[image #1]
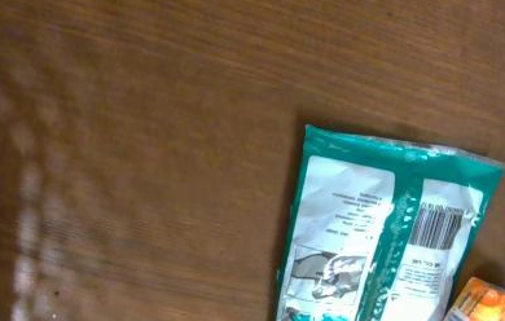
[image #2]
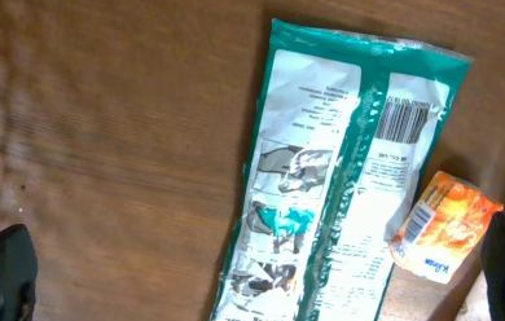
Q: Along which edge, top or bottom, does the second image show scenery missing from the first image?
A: bottom
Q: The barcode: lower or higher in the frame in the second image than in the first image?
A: higher
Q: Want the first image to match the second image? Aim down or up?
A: down
